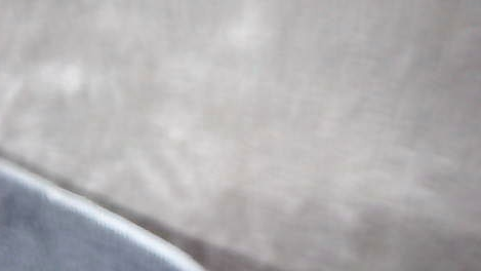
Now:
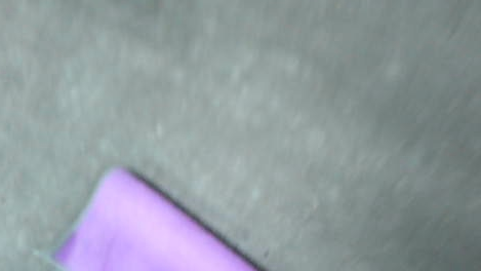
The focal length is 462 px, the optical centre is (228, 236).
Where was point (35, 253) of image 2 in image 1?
out of view
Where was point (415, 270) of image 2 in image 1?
out of view
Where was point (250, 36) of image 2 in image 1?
[12, 37]
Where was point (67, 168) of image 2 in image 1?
out of view
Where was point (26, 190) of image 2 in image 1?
out of view
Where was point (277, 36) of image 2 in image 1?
[48, 20]
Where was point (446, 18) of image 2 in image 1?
out of view
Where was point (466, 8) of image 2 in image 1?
out of view
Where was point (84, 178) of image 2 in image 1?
out of view
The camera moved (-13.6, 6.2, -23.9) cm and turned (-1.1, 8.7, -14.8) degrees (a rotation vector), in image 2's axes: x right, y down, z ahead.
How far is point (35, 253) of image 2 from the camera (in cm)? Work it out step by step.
In image 1: out of view, so can't triangulate
Estimated depth ≈ 46.6 cm
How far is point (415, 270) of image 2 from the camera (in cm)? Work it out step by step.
In image 1: out of view, so can't triangulate
Estimated depth ≈ 35.0 cm
